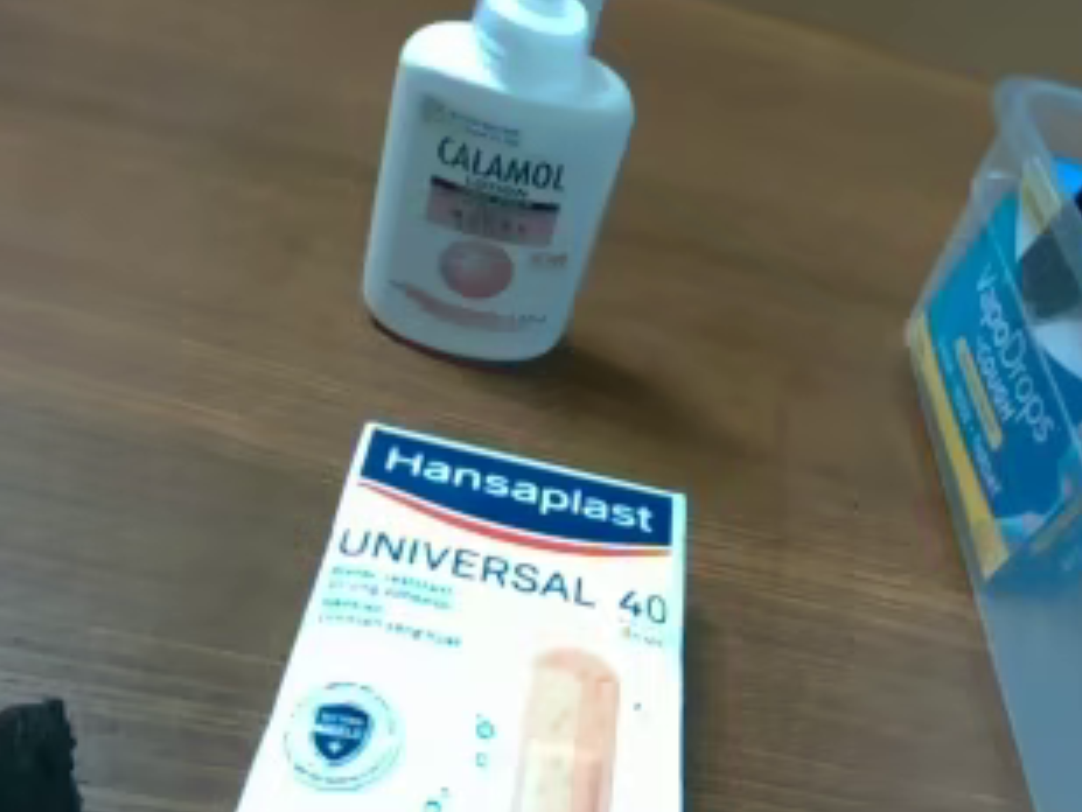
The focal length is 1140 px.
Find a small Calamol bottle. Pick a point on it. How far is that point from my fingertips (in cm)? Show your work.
Where the fingertips would meet: pixel (620, 765), depth ≈ 9.5 cm
Small Calamol bottle: pixel (509, 110), depth ≈ 28.7 cm
Forward = object depth - fingertip depth = 28.7 - 9.5 = 19.2 cm
Right of the fingertips ≈ -3.0 cm
Down from the fingertips ≈ -9.8 cm
Straight-line distance = √(forward² + right² + down²) = √(19.2² + (-3.0)² + (-9.8)²) = 21.8 cm
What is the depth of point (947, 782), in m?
0.286
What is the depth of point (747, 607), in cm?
31.0
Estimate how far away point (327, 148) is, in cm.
40.9
